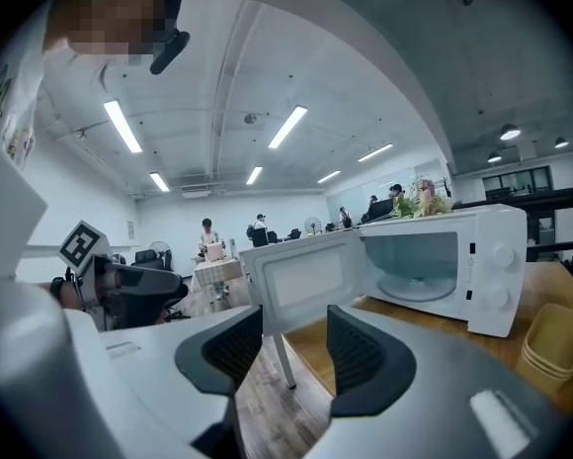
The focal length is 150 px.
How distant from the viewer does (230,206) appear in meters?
5.047

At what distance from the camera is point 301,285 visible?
38.5cm

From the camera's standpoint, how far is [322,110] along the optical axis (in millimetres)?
2622

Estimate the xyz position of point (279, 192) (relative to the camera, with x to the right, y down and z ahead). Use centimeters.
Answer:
(-28.9, -141.8, 563.3)

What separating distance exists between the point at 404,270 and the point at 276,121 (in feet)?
11.641

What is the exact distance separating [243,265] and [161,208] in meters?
5.780

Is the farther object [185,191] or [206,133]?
[185,191]

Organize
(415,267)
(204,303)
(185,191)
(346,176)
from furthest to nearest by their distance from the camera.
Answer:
1. (346,176)
2. (185,191)
3. (204,303)
4. (415,267)

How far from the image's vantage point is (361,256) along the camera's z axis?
17.62 inches

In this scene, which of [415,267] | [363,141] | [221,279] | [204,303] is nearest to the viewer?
[415,267]

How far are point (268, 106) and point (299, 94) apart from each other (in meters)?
0.639

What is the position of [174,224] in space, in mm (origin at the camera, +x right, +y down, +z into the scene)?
(-3729, -200, 4367)

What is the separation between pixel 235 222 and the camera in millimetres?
5015

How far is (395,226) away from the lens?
0.322 m

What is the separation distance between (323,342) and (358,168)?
5749mm

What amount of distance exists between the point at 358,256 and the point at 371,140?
4.814m

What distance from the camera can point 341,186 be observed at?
18.041 ft

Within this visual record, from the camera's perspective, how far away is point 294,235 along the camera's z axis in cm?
511.7

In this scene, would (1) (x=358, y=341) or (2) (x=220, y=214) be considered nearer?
(1) (x=358, y=341)

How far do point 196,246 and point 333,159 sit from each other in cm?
546.6

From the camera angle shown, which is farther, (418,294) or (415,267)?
(415,267)

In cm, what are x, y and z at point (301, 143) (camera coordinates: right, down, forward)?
(39.6, -233.7, 376.2)

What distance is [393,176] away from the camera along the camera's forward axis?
3.896 meters
